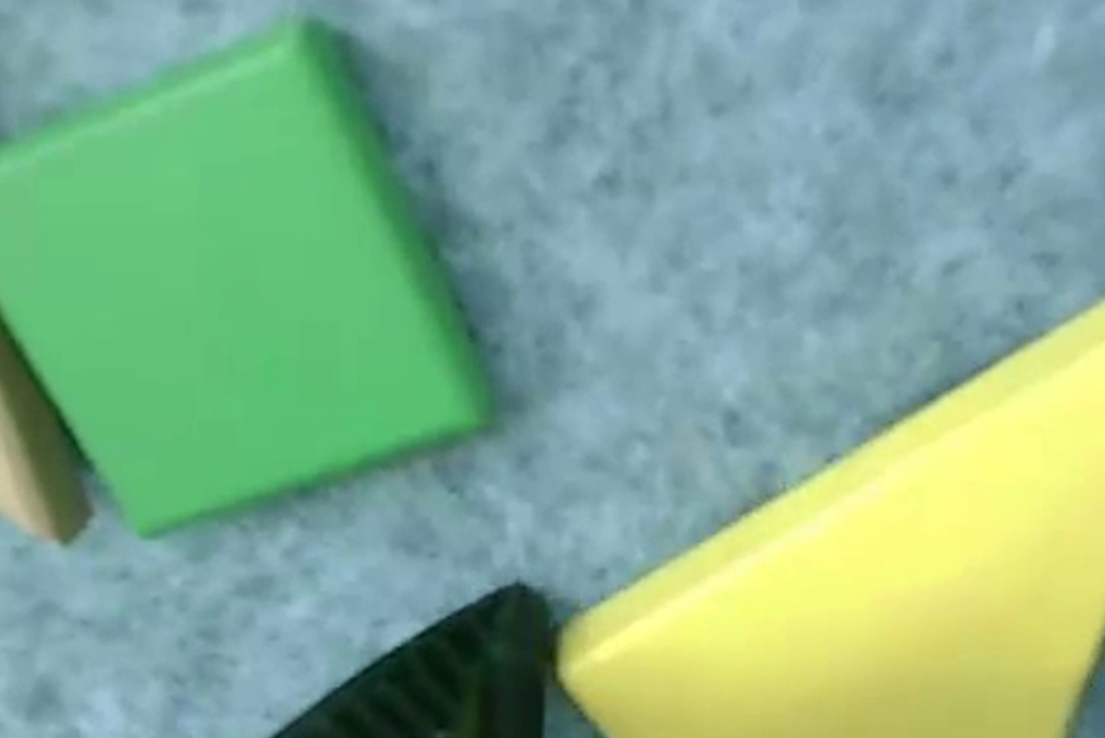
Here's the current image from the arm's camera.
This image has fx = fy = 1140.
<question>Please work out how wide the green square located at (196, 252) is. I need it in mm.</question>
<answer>It's about 35 mm across.</answer>
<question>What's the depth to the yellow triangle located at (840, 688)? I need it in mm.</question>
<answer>About 106 mm from the camera.</answer>
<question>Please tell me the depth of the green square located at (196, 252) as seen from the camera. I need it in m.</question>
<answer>The depth is 0.092 m.</answer>
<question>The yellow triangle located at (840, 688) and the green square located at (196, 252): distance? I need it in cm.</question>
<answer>I'd say 6.8 cm.</answer>
